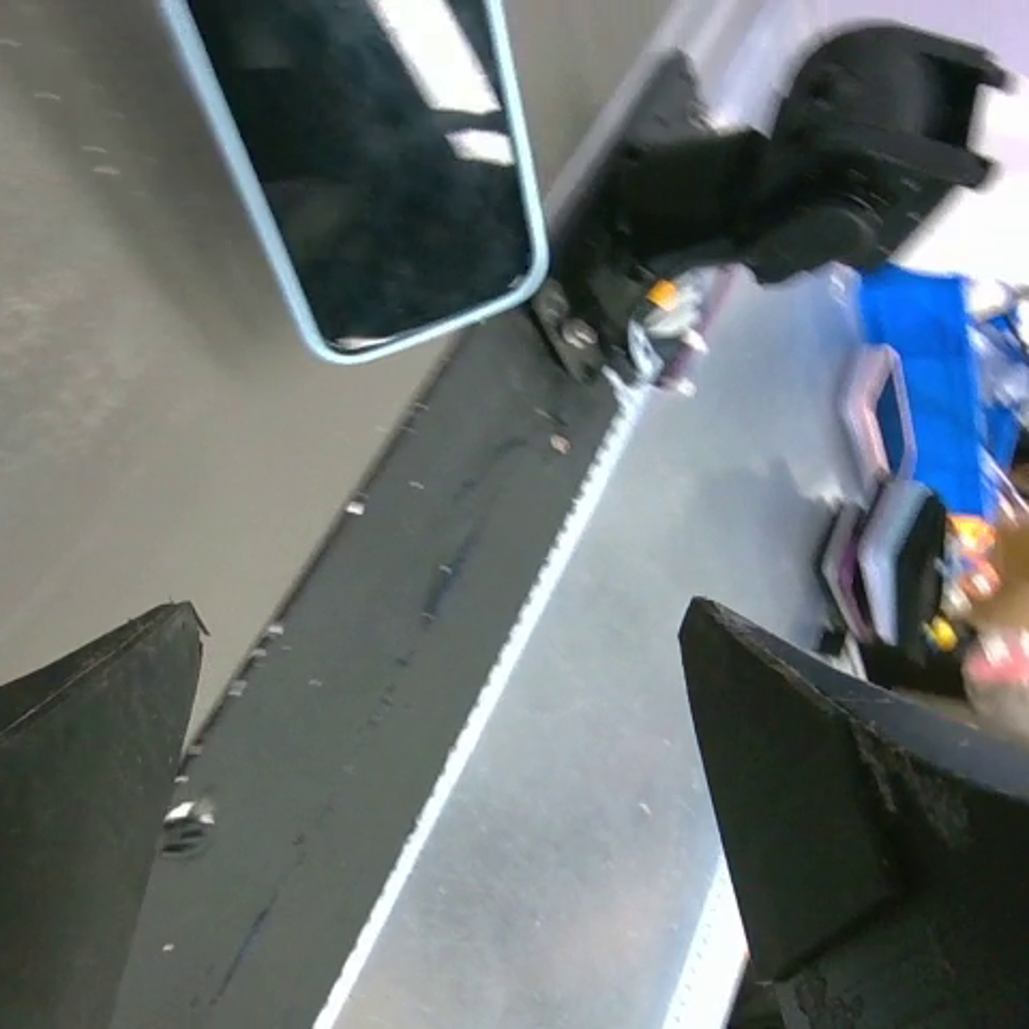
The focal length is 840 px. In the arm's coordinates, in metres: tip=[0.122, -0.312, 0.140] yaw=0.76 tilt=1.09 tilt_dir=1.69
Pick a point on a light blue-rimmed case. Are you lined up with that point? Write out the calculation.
Light blue-rimmed case: at (194, 54)
Going straight down, the gripper lands at: (94, 560)
Error right in the picture ≈ 0.004 m
Error up in the picture ≈ 0.125 m
Picture right, in the arm's axes = (cos(yaw), sin(yaw)) = (cos(0.76), sin(0.76)) = (0.725, 0.689)
Picture up, in the arm's axes = (-sin(yaw), cos(yaw)) = (-0.689, 0.725)
Move = error right * picture right + error up * picture up = 0.004 * (0.725, 0.689) + 0.125 * (-0.689, 0.725) = (-0.083, 0.093) m
Goal = tip + move = (0.122, -0.312) + (-0.083, 0.093) = (0.039, -0.219) m
Distance to move = sqrt((-0.083)^2 + 0.093^2) = 0.125 m
Lined up (within 0.02 m)? 0.125 >= 0.02, so no
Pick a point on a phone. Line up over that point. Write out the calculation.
Phone: at (365, 116)
Going straight down, the gripper lands at: (94, 560)
Error right in the picture ≈ 0.046 m
Error up in the picture ≈ 0.118 m
Picture right, in the arm's axes = (cos(yaw), sin(yaw)) = (cos(0.76), sin(0.76)) = (0.725, 0.689)
Picture up, in the arm's axes = (-sin(yaw), cos(yaw)) = (-0.689, 0.725)
Move = error right * picture right + error up * picture up = 0.046 * (0.725, 0.689) + 0.118 * (-0.689, 0.725) = (-0.048, 0.117) m
Goal = tip + move = (0.122, -0.312) + (-0.048, 0.117) = (0.074, -0.195) m
Distance to move = sqrt((-0.048)^2 + 0.117^2) = 0.126 m
Lined up before moving (within 0.02 m)? 0.126 >= 0.02, so no
